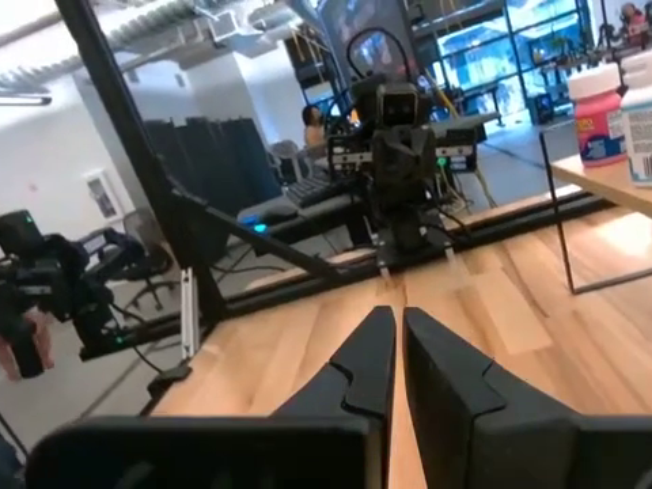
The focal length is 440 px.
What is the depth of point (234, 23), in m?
4.790
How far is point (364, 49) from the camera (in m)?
1.270
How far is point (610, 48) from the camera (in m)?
4.731
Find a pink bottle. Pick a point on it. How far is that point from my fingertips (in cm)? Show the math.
Where the fingertips would meet: pixel (401, 322), depth ≈ 10.9 cm
Pink bottle: pixel (594, 86), depth ≈ 35.6 cm
Ahead = object depth - fingertip depth = 35.6 - 10.9 = 24.7 cm
Right of the fingertips ≈ 18.1 cm
Down from the fingertips ≈ -15.0 cm
Distance = √(ahead² + right² + down²) = √(24.7² + 18.1² + (-15.0)²) = 34.1 cm
